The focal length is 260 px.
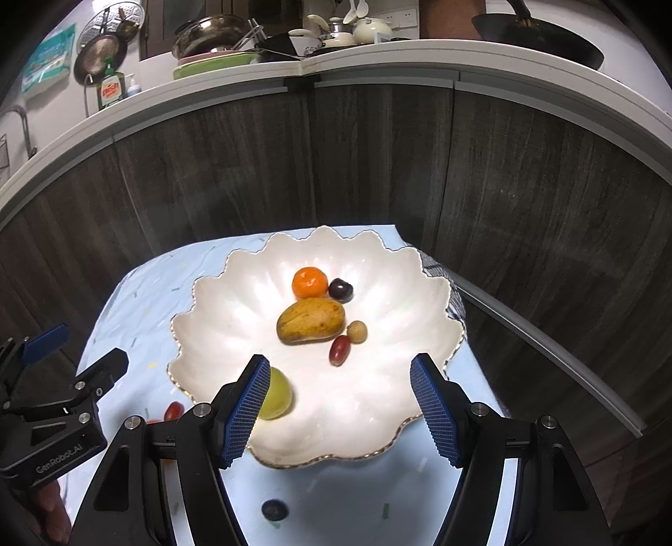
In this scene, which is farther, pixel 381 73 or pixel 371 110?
pixel 371 110

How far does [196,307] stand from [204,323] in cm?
2.0

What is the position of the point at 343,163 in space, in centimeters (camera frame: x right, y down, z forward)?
(0.8, -27.7, 52.1)

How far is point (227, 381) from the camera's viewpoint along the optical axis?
23.2 cm

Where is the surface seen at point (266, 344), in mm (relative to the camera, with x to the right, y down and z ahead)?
(-82, 62, 279)

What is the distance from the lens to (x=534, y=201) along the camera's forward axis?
0.833 ft

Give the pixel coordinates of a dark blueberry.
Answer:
[274,509]

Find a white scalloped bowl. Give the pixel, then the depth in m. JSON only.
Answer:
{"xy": [219, 311], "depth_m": 0.283}

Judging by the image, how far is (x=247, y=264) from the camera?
31.6cm

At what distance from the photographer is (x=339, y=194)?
1.928ft

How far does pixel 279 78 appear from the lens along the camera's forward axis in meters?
0.422

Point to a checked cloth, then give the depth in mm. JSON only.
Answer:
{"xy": [437, 269], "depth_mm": 368}

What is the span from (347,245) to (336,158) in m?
0.311

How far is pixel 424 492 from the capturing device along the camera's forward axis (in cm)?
15.9

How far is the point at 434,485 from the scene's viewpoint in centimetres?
16.1

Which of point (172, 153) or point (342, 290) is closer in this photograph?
point (342, 290)

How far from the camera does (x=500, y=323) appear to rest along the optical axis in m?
0.387

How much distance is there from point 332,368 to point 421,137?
360mm

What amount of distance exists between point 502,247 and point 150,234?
0.662 metres
